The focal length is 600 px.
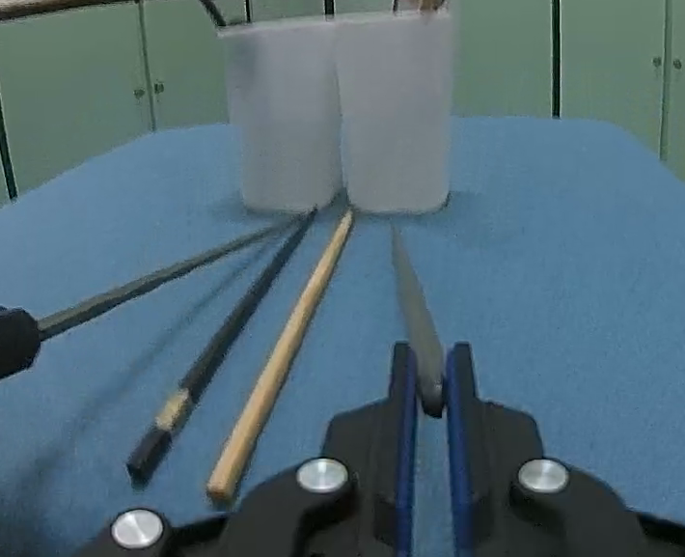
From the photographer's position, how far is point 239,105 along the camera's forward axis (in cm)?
37.5

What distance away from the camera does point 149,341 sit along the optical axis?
25.4 cm

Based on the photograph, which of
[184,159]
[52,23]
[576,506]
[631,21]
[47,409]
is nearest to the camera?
[576,506]

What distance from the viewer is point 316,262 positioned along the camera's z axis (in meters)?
0.32

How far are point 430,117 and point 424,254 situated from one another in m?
0.10

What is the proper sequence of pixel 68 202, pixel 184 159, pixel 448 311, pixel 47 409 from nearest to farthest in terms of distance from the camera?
pixel 47 409 → pixel 448 311 → pixel 68 202 → pixel 184 159

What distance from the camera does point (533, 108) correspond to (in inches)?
72.49

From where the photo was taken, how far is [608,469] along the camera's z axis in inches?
6.22

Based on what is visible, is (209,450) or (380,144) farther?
(380,144)

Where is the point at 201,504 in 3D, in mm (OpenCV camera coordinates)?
(-44, 68, 167)

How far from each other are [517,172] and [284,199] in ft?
0.60

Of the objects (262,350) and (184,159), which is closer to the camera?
(262,350)

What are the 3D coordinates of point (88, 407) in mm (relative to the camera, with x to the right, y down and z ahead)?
(-100, 51, 212)

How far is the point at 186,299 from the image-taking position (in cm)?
29.0

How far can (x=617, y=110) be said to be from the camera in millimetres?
1650

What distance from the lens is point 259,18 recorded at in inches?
76.82

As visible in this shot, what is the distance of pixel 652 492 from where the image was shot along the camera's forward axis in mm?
146

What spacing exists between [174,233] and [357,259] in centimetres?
13.4

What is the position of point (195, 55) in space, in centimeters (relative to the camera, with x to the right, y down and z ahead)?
(-48.9, -69.5, 176.2)

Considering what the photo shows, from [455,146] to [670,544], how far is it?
0.49 meters

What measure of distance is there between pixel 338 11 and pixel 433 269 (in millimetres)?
2153

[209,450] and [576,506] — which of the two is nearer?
[576,506]

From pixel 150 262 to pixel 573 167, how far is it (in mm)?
324
